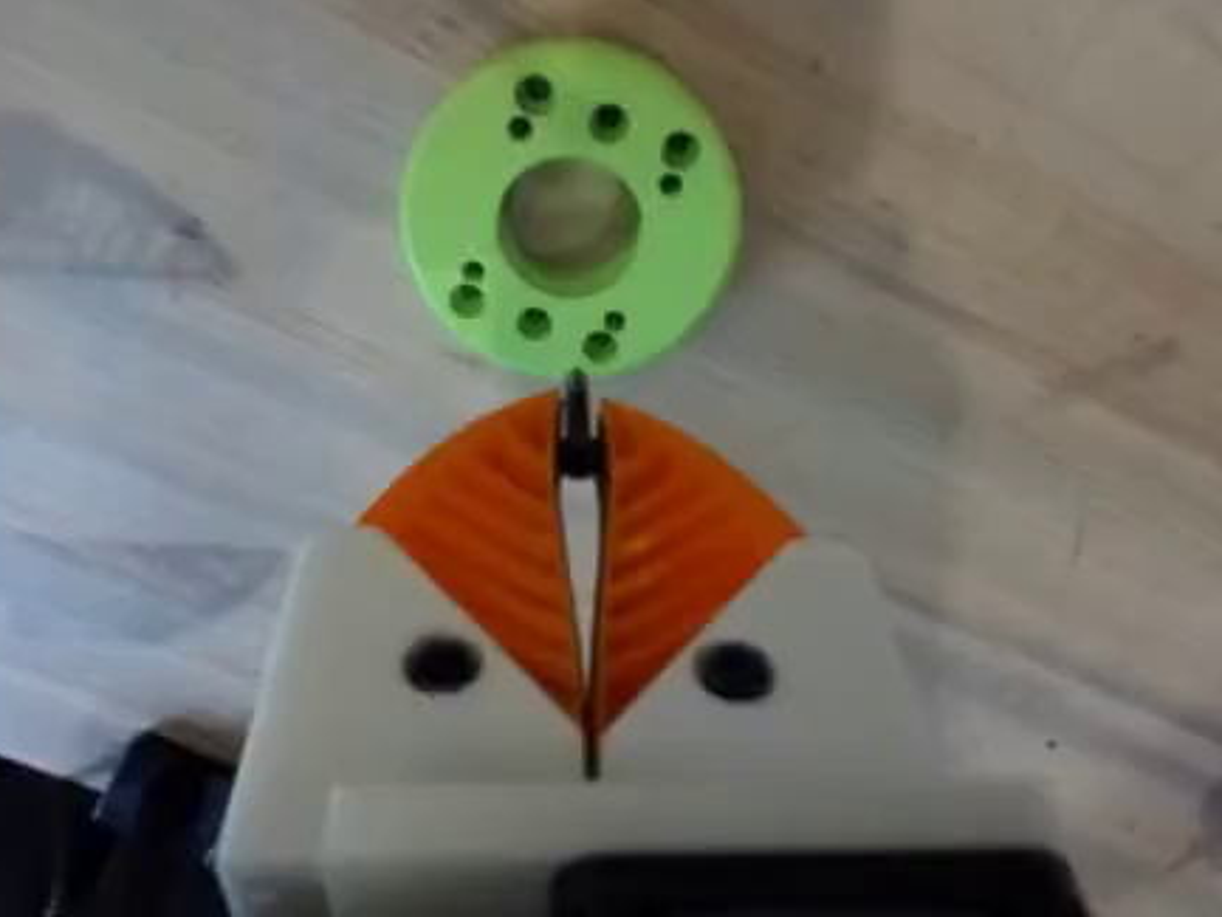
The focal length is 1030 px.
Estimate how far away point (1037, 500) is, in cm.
32.5
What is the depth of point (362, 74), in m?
0.27
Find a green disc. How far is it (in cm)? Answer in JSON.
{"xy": [568, 179], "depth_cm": 28.0}
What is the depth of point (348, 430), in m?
0.33
